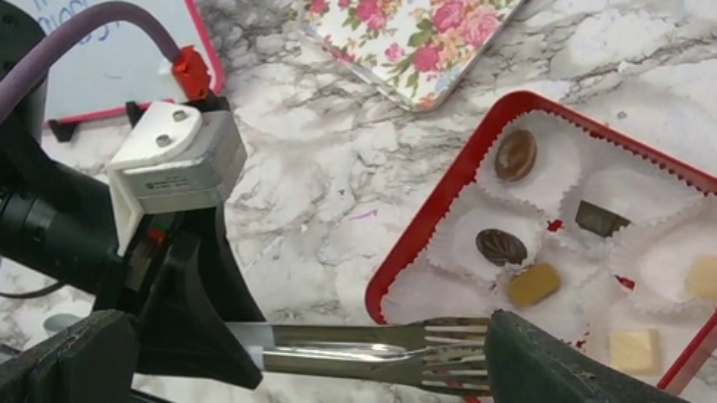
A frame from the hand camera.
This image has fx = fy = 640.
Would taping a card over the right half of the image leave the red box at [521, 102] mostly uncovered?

no

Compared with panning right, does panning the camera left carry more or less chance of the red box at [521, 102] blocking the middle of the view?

less

